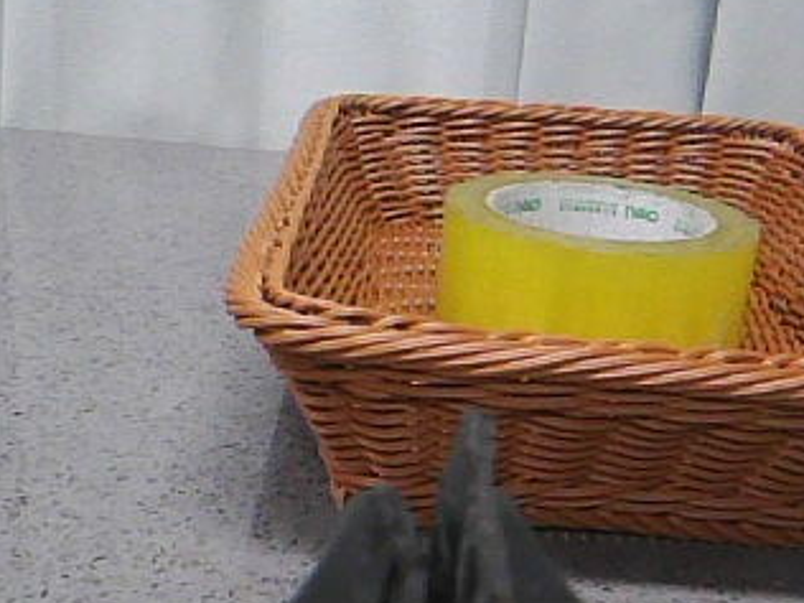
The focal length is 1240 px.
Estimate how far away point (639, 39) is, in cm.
76.7
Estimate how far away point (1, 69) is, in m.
0.765
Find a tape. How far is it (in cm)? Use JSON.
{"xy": [563, 253], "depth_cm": 39.3}
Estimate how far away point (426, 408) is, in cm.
30.7
